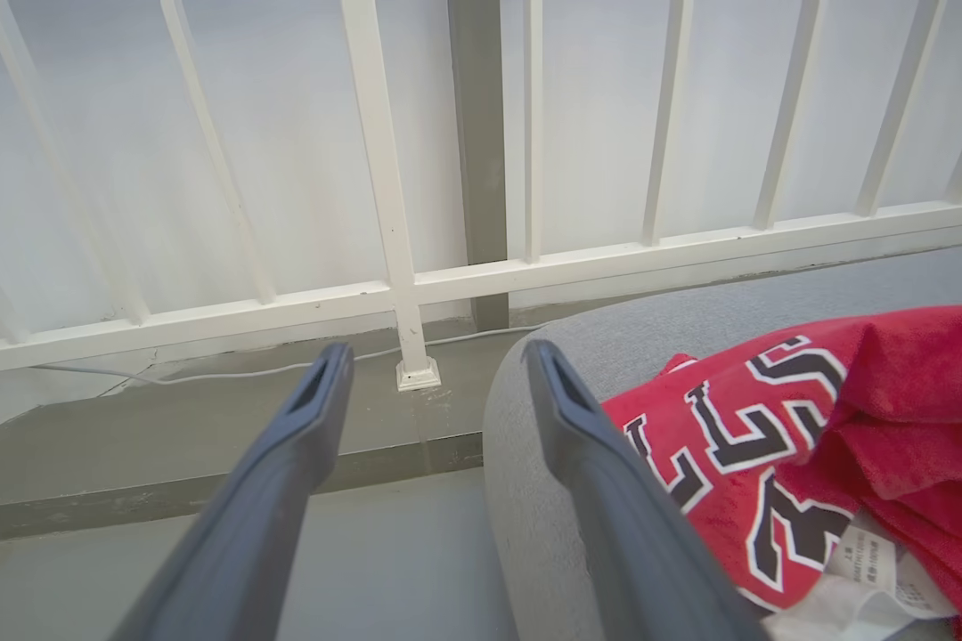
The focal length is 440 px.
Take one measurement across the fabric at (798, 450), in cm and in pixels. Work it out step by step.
Real size ~ 9.9 cm
Edges: (798, 326), (798, 601)
Apparent size = 601 - 326 = 275 px
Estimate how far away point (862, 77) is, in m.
0.802
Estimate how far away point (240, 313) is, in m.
0.649
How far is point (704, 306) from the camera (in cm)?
34.7
